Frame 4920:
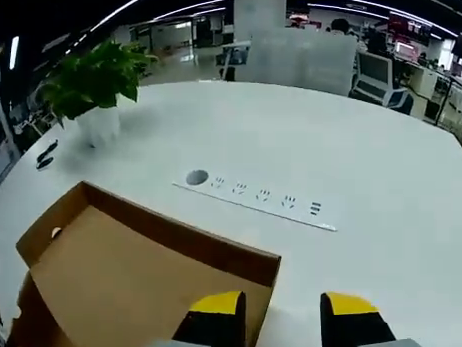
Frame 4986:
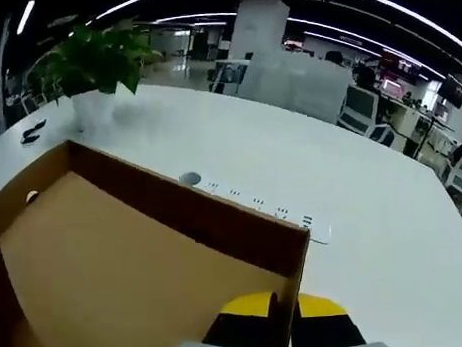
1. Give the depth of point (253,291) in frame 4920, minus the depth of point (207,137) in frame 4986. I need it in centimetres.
-36.5cm
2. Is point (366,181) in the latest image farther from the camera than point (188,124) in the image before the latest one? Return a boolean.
false
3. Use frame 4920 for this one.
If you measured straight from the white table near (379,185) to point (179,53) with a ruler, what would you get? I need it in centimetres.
639.8cm
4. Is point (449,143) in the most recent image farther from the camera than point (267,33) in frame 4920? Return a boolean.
true
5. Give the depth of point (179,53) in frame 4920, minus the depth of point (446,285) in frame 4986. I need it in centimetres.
514.2cm
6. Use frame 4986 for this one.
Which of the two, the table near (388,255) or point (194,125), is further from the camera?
point (194,125)
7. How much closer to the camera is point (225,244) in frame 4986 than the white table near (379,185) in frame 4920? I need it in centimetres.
17.0cm
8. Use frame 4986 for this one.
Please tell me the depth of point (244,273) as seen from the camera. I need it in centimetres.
13.4cm
